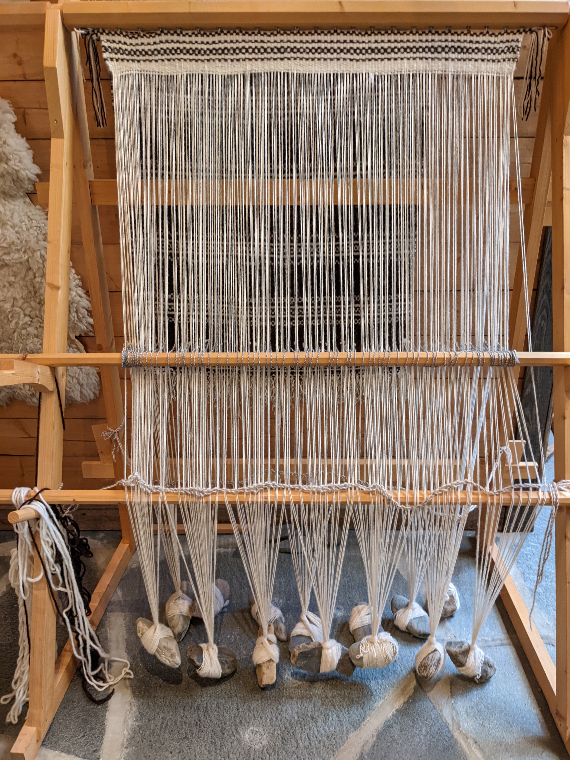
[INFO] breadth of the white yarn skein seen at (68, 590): 0.12 metres.
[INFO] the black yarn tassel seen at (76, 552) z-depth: 1.42 metres.
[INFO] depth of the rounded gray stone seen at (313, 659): 1.38 metres.
